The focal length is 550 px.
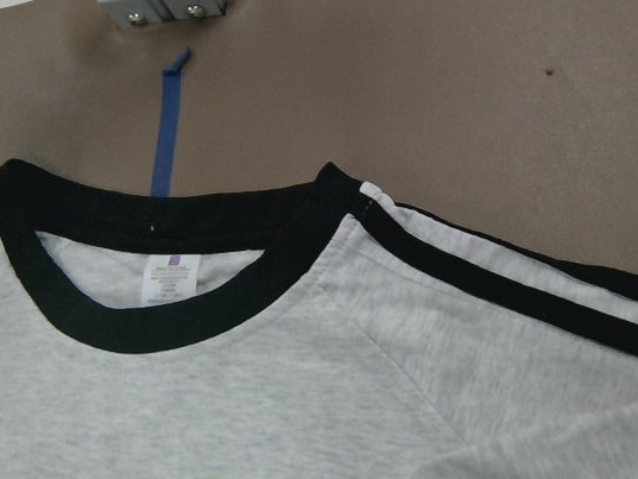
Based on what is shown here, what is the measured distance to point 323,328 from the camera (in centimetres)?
23.3

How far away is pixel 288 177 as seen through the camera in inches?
10.23

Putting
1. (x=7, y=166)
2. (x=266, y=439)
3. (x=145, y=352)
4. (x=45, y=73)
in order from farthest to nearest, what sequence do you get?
(x=45, y=73) > (x=7, y=166) > (x=145, y=352) > (x=266, y=439)

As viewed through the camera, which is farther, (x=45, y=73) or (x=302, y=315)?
(x=45, y=73)

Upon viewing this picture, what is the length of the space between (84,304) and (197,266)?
56 millimetres

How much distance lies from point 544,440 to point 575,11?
194 mm

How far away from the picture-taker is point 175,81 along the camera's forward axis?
0.950ft

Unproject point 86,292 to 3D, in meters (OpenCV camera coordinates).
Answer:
(-0.109, 0.025, 0.263)

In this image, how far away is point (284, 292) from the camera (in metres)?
0.241

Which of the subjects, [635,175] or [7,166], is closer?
[635,175]

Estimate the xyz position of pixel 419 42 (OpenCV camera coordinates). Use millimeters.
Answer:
(49, -96, 267)

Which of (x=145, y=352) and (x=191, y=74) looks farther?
(x=191, y=74)

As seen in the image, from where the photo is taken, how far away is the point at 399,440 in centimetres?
21.3

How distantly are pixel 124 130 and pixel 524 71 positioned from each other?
0.200 metres

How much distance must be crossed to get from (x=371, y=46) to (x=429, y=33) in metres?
0.029

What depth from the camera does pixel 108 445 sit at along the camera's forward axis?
0.238 m

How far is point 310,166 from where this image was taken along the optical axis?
0.259 m

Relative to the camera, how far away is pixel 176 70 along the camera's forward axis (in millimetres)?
290

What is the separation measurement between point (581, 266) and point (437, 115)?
92mm

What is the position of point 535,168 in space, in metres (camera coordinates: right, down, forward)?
(0.094, -0.031, 0.236)

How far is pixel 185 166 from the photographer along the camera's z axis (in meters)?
0.273

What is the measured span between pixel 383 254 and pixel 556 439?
0.097 m

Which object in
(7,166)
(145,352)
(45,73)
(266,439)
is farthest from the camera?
(45,73)
